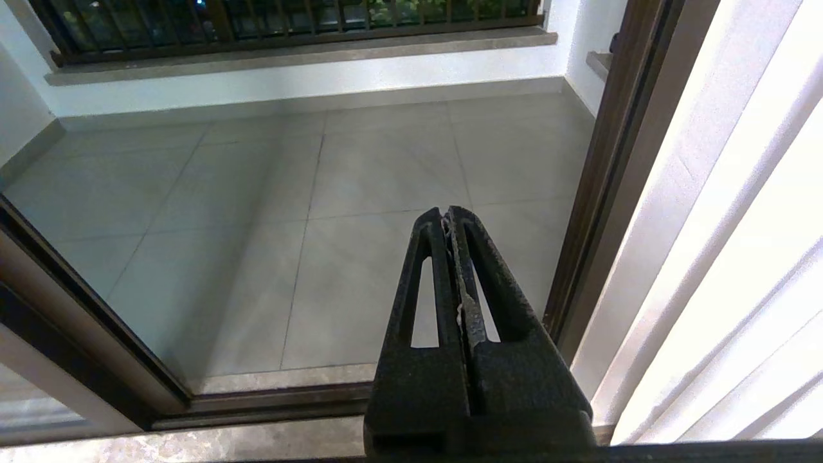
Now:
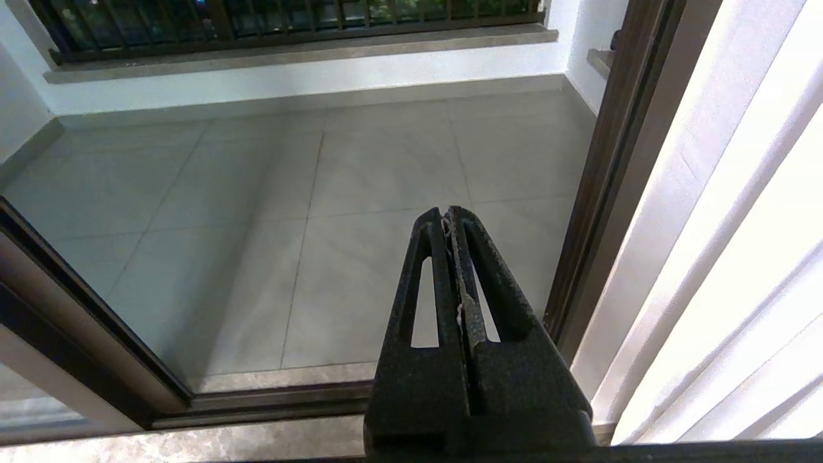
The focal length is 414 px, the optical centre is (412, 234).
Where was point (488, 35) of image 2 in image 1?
[488, 38]
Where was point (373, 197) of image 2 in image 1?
[373, 199]
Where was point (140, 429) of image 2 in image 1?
[140, 430]
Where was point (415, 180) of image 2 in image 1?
[414, 182]
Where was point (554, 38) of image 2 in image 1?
[553, 41]
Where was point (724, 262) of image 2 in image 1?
[722, 262]
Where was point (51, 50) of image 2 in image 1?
[53, 52]
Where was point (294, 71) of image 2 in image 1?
[294, 73]
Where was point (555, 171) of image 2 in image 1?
[554, 173]
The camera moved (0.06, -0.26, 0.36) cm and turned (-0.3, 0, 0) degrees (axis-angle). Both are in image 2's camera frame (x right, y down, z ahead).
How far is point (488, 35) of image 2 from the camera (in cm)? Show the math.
Match in image 1: (488, 38)
Lens distortion: small
With the camera's turn undone = (488, 38) rotated by (0.3, 0, 0) degrees = (488, 35)
Disparity in x = 488 - 488 = 0 px, too small to triangulate
Estimated depth ≈ 203.5 cm
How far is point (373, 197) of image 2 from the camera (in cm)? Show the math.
Match in image 1: (373, 199)
Lens distortion: small
With the camera's turn undone = (373, 199) rotated by (0.3, 0, 0) degrees = (373, 197)
Disparity in x = 373 - 373 = 0 px, too small to triangulate
Estimated depth ≈ 163.2 cm
